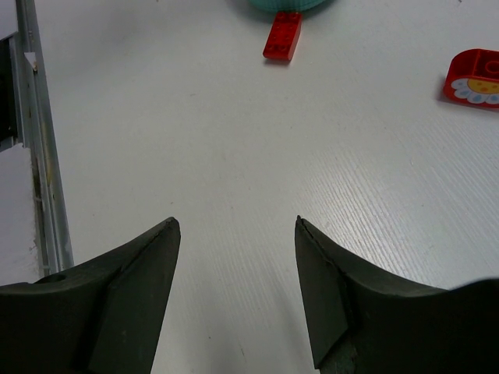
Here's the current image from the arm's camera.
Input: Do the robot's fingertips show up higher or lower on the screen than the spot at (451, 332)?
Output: The robot's fingertips are higher in the picture.
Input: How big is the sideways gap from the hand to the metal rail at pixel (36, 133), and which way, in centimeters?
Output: The sideways correction needed to align the end effector with the metal rail at pixel (36, 133) is 30.3 centimeters left.
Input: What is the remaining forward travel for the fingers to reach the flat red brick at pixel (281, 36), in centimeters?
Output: The forward offset of the flat red brick at pixel (281, 36) from the gripper's fingertips along the approach axis is 29.4 centimeters.
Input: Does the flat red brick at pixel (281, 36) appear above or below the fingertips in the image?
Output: In the image, the flat red brick at pixel (281, 36) is above the fingertips.
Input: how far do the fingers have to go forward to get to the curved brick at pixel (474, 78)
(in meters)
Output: Along the tool axis, the curved brick at pixel (474, 78) sits beyond the tool tip by 0.170 meters.
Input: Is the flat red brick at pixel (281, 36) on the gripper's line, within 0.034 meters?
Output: No.
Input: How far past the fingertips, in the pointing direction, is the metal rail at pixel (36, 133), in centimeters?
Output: For the fingertips to be even with the metal rail at pixel (36, 133), the arm must advance 25.6 centimeters.
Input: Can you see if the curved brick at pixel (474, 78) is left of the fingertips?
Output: No.
